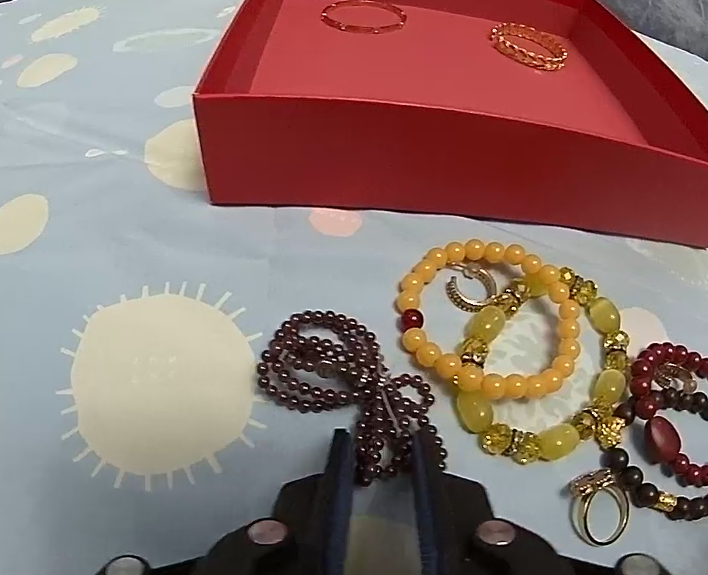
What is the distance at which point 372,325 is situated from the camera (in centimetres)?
15.1

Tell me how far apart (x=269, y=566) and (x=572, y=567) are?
5.1cm

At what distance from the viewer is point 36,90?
0.23 metres

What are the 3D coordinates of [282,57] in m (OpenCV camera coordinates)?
(-0.043, -0.134, 0.249)

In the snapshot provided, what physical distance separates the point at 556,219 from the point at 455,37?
0.608ft

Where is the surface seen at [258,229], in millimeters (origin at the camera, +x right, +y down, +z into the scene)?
(-35, -22, 171)

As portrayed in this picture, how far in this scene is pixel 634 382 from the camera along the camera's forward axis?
0.453 feet

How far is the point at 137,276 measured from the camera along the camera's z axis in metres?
0.15

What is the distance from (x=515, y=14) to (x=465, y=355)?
1.033 feet

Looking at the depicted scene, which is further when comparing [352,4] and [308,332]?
[352,4]

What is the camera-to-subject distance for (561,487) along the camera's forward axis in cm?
12.3

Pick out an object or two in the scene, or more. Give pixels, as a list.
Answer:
- yellow bracelet [487, 328]
- purple bead string [337, 385]
- small ring [468, 285]

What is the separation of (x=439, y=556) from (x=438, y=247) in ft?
0.40

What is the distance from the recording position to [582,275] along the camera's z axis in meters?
0.17

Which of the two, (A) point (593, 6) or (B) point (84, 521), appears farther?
(A) point (593, 6)

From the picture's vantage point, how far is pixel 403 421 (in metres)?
0.13

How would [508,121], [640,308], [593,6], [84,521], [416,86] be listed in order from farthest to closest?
1. [593,6]
2. [416,86]
3. [640,308]
4. [508,121]
5. [84,521]

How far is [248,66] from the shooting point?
0.22m
